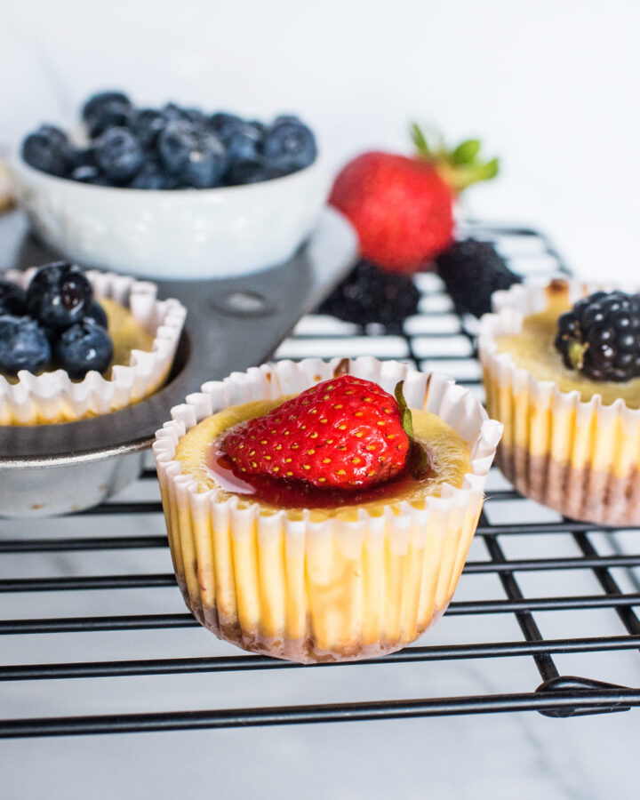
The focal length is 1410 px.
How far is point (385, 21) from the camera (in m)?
0.562
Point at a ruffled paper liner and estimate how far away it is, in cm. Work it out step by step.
Position in the image: (311, 549)
Edge pixels: (175, 565), (482, 501)
Apparent size = √((482 - 175)² + (565 - 501)²) = 314 px
Real size ≈ 6.6 cm
Depth = focal length · real size / apparent size = 1410 · 6.6 / 314 = 29.6 cm
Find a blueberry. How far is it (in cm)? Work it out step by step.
Position in the image: (59, 295)
Edge pixels: (41, 323), (77, 267)
Apparent size = √((77 - 41)² + (323 - 267)²) = 67 px
Real size ≈ 1.6 cm
Depth = focal length · real size / apparent size = 1410 · 1.6 / 67 = 33.7 cm
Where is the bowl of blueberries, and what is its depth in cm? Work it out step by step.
Position in the image: (172, 188)
Edge pixels: (14, 182), (326, 196)
Apparent size = √((326 - 14)² + (196 - 182)²) = 312 px
Real size ≈ 8.8 cm
Depth = focal length · real size / apparent size = 1410 · 8.8 / 312 = 39.8 cm
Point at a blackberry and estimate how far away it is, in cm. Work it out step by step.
Position in the image: (373, 298)
Edge pixels: (322, 303), (419, 297)
Apparent size = √((419 - 322)² + (303 - 297)²) = 97 px
Real size ≈ 3.1 cm
Depth = focal length · real size / apparent size = 1410 · 3.1 / 97 = 45.1 cm
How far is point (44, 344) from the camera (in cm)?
33.0
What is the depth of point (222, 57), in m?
0.557
